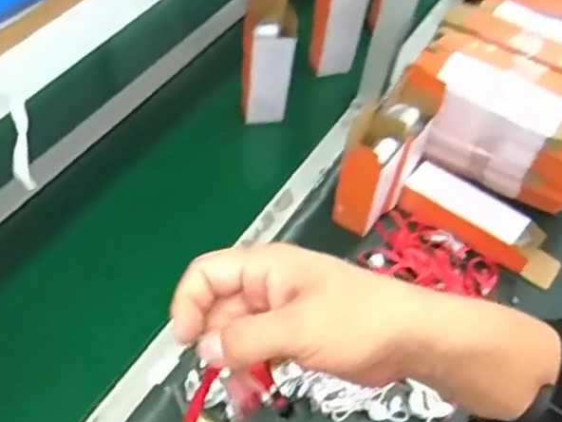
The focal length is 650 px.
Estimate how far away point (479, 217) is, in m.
0.931
